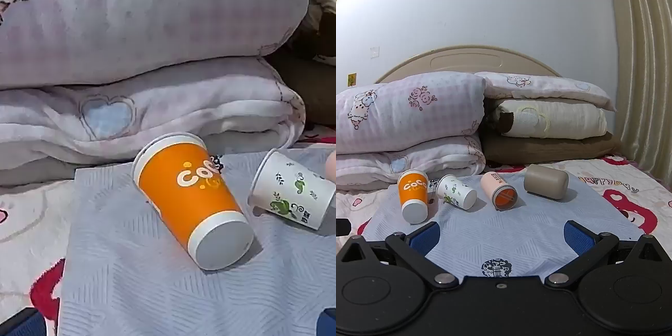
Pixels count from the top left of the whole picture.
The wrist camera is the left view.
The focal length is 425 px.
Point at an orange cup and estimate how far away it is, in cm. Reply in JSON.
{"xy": [192, 199], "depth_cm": 37.5}
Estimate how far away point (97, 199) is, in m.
0.479
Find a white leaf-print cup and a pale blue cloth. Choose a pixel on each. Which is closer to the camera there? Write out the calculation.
White leaf-print cup: at (292, 190), depth ≈ 40.8 cm
Pale blue cloth: at (172, 317), depth ≈ 33.7 cm
Depths: 33.7 < 40.8
Closer to the camera: pale blue cloth
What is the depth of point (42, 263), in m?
0.420
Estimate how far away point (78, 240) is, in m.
0.424
